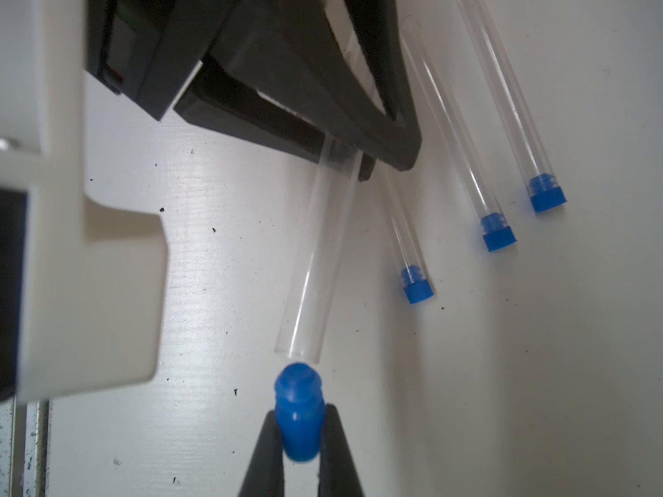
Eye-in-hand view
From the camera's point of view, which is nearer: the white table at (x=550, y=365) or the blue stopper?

blue stopper

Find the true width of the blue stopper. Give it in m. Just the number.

0.014

